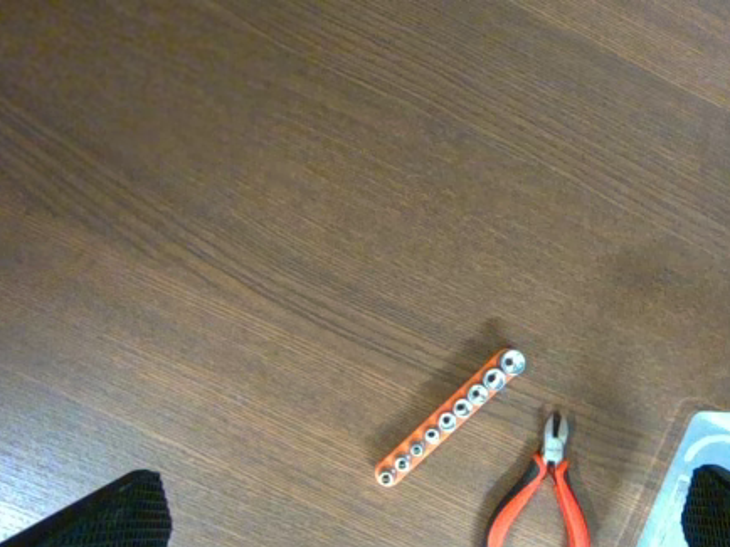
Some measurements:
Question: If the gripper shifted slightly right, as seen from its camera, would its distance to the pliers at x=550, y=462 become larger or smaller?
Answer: smaller

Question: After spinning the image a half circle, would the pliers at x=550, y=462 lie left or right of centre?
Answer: left

